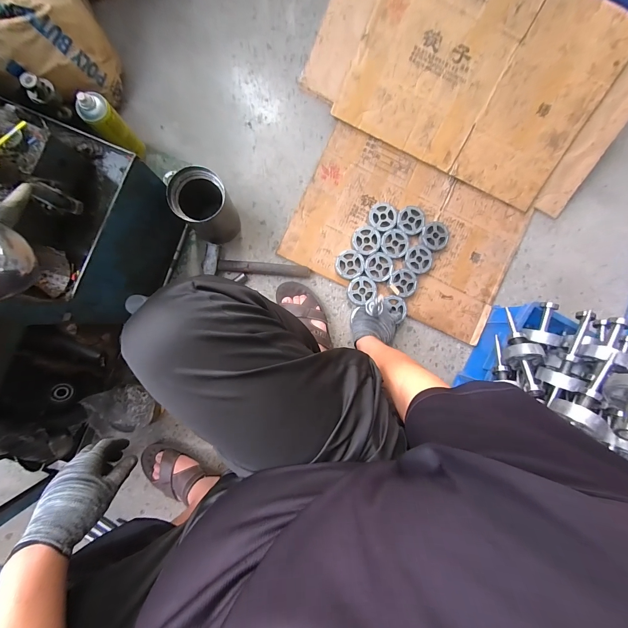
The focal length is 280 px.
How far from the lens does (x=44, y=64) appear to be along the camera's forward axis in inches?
23.45

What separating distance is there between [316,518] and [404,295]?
63.1 centimetres

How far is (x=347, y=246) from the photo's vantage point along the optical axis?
0.774 metres

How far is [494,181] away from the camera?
785 mm

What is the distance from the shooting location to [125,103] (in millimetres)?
742

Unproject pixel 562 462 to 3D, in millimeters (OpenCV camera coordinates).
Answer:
(154, 92, 174)

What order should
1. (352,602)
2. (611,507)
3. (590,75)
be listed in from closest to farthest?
1. (611,507)
2. (352,602)
3. (590,75)

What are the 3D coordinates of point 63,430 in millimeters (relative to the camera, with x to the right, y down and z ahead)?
(-594, 275, 666)

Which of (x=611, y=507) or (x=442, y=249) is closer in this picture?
(x=611, y=507)

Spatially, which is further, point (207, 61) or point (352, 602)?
point (207, 61)

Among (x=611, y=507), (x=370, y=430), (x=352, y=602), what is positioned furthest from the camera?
(x=370, y=430)

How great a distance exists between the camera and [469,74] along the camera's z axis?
717mm

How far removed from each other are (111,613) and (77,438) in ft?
1.570

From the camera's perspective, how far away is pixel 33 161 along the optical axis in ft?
1.335

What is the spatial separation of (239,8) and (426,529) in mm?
1176

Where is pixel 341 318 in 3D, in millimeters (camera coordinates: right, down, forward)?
(77, 14, 782)

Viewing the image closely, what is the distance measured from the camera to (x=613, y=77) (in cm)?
68.8

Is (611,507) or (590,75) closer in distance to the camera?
(611,507)

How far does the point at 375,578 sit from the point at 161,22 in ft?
3.983

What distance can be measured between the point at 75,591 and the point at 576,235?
1316 millimetres

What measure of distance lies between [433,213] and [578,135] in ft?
1.339

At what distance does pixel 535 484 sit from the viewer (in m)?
0.152

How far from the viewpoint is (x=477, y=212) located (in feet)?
2.642
